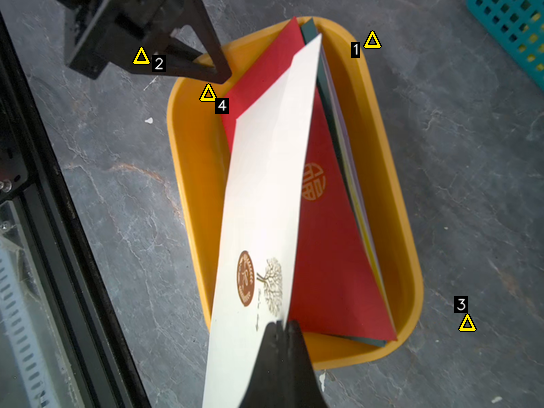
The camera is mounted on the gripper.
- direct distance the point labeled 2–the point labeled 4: 7.8 cm
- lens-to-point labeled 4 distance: 21.6 cm
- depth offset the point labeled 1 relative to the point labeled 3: 3.2 cm
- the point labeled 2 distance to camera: 14.2 cm
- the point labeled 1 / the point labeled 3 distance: 27.3 cm
